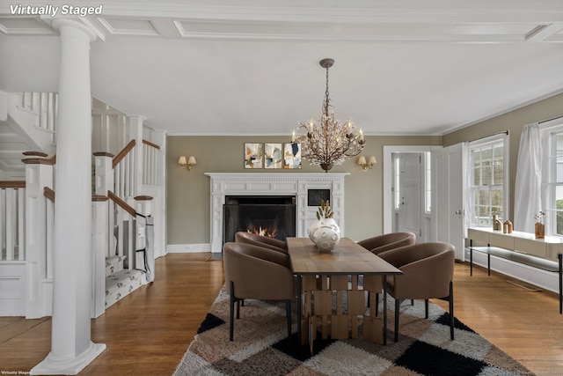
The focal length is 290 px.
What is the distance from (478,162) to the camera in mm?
5102

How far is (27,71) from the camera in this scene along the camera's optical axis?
3.05m

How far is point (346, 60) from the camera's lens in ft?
9.12

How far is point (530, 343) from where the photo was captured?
2.37 meters

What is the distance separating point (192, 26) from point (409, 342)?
2955 millimetres

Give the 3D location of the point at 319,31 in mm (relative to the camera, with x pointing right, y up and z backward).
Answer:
(281, 1150, -2143)

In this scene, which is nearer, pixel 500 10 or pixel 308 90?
pixel 500 10

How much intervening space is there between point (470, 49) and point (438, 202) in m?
3.71

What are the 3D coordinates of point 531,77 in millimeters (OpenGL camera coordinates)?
(2728, 1208, -3180)

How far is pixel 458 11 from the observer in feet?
6.61

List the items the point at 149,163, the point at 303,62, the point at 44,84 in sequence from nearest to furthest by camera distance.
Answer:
the point at 303,62, the point at 44,84, the point at 149,163

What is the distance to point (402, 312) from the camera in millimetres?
2941

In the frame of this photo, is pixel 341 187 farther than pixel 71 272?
Yes

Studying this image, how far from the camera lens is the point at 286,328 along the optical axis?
2604mm

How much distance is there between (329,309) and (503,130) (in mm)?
4137

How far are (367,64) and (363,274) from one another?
201 cm

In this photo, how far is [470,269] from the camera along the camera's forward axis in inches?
177

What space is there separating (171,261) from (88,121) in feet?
11.8

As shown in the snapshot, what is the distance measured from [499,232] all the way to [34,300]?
5441mm

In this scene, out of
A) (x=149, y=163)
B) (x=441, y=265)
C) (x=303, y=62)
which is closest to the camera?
(x=441, y=265)

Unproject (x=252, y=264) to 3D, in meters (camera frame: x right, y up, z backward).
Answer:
(-0.24, -0.62, -2.36)

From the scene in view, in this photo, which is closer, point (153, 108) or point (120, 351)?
point (120, 351)

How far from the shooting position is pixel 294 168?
607cm
